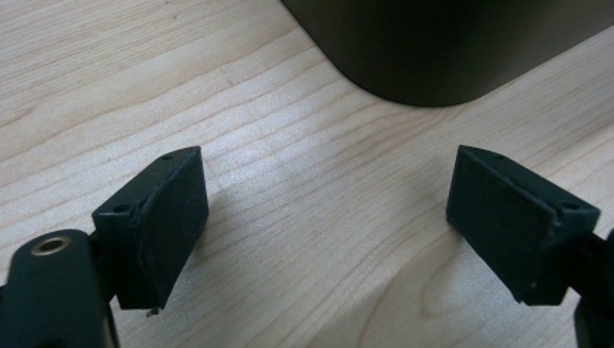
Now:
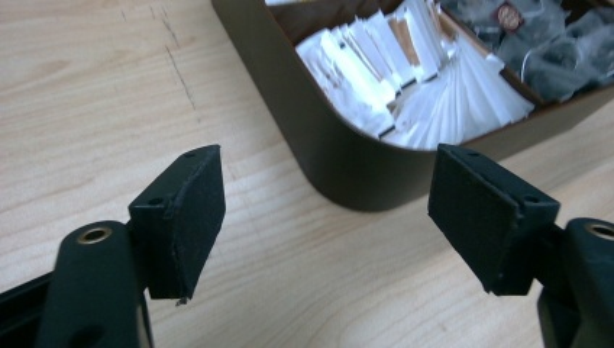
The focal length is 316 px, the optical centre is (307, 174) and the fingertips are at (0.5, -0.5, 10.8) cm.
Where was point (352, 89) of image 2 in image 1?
out of view
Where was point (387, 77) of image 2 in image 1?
out of view
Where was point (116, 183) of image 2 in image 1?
[65, 111]
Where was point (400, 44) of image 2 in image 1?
out of view
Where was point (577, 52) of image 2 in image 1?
out of view
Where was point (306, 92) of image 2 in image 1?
out of view
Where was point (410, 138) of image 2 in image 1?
out of view
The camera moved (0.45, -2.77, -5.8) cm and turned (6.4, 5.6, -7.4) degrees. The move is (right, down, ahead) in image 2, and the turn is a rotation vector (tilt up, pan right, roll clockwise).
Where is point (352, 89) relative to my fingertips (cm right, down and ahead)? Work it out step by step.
Same point in image 1: out of view, so can't triangulate
Estimated depth ≈ 17.5 cm
Right of the camera = (x - centre x) · depth / focal length = (352 - 307) · 17.5 / 316 = 2.5 cm
Down from the camera = (y - centre y) · depth / focal length = (89 - 174) · 17.5 / 316 = -4.7 cm
From the fingertips = (right, down, depth) - fingertips = (2.5, -4.7, 17.5) - (0.5, -0.5, 10.8) = (2.0, -4.2, 6.7) cm
Between the fingers? no
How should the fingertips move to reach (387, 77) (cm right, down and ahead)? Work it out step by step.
Same point in image 1: out of view, so can't triangulate
Estimated depth ≈ 18.5 cm
Right of the camera = (x - centre x) · depth / focal length = (387 - 307) · 18.5 / 316 = 4.7 cm
Down from the camera = (y - centre y) · depth / focal length = (77 - 174) · 18.5 / 316 = -5.7 cm
From the fingertips = (right, down, depth) - fingertips = (4.7, -5.7, 18.5) - (0.5, -0.5, 10.8) = (4.2, -5.2, 7.7) cm
Between the fingers? no
